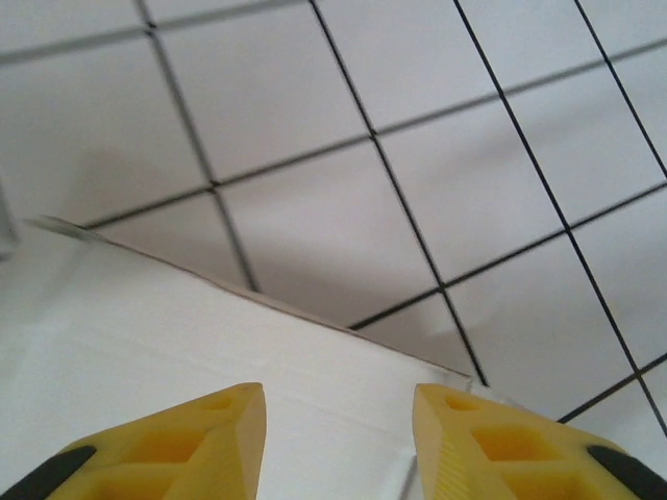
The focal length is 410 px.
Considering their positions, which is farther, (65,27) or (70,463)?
(65,27)

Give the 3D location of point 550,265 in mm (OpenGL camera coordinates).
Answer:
(139, -8, -259)

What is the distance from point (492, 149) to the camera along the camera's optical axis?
267 millimetres

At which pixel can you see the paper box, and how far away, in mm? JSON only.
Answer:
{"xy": [156, 333], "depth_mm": 204}

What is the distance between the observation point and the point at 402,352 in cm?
22.9

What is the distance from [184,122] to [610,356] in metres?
0.292

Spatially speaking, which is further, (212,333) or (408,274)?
(408,274)

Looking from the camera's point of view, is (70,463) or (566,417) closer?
(70,463)

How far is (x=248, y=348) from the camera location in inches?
8.36

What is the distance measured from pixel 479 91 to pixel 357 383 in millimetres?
204

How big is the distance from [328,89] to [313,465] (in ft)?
0.694

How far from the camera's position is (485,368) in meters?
0.237

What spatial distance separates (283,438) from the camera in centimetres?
20.8

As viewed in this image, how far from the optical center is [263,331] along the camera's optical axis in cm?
21.5

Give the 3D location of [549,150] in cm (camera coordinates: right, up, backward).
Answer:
(14.7, 6.9, -27.6)

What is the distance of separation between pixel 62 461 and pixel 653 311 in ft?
1.076

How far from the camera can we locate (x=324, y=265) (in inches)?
9.01

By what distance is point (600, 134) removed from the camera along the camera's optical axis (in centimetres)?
28.8
